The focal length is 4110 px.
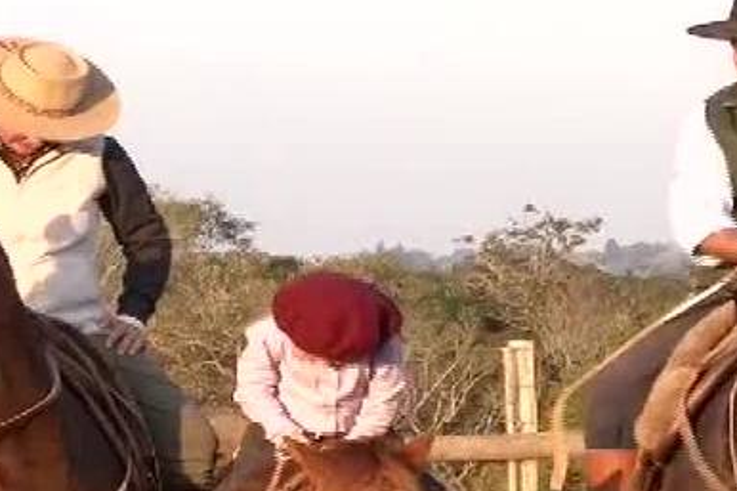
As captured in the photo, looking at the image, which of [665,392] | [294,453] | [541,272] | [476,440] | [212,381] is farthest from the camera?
[541,272]

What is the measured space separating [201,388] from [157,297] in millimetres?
23241

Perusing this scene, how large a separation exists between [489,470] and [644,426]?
22.9 meters

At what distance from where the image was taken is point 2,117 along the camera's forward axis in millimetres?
13544

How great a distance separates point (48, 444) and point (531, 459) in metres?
9.47

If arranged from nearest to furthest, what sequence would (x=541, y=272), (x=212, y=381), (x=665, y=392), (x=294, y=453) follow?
(x=294, y=453)
(x=665, y=392)
(x=212, y=381)
(x=541, y=272)

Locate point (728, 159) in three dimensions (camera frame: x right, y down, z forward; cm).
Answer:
(122, -29, 1394)

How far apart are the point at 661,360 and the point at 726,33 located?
1.39 metres

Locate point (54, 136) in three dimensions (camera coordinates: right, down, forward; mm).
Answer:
(-1039, -360, 13573)

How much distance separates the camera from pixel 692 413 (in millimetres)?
13408

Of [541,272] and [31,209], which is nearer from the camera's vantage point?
[31,209]

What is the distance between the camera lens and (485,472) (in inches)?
1431

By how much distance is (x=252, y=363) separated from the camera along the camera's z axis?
11961 millimetres

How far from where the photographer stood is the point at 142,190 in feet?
47.1

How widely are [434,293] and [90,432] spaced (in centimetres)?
3251

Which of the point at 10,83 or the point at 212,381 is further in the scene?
the point at 212,381

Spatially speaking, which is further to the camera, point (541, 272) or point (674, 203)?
point (541, 272)

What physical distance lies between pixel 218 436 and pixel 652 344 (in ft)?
5.29

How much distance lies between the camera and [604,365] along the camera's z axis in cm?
1453

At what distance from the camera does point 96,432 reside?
13.1 m

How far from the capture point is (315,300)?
460 inches

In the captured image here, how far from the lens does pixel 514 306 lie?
45509mm

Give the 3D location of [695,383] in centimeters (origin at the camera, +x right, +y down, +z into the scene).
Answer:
(107, 45, 1345)
